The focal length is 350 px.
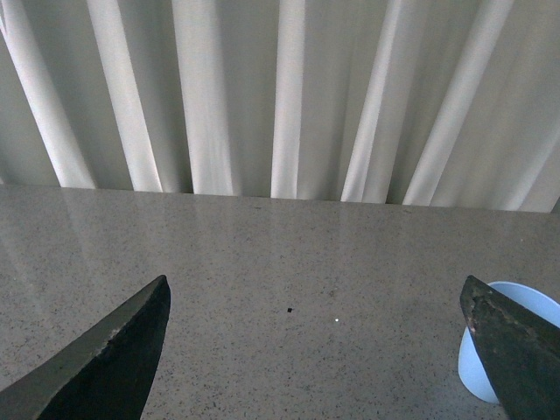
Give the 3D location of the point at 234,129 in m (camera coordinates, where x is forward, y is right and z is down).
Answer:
(0.607, -0.078, -0.151)

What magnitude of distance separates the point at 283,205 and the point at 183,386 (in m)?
0.371

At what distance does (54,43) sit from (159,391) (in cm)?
55.2

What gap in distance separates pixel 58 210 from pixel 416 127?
647 mm

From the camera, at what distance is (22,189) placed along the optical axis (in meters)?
0.672

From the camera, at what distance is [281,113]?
573mm

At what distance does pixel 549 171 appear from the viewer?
0.606 metres

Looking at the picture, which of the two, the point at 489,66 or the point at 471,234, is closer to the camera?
the point at 489,66

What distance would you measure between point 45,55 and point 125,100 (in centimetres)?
13.7

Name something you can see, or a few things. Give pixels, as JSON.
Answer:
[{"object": "blue cup", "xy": [472, 372]}]

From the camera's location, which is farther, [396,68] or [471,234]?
[471,234]

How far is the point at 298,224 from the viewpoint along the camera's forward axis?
59.8cm

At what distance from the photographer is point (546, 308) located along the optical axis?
32.2cm

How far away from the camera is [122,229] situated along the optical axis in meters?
0.570

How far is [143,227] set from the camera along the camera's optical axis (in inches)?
22.71

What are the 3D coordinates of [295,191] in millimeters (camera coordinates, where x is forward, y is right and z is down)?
(660, 30, -46)

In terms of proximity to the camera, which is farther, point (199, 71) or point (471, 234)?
point (471, 234)

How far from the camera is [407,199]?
667mm
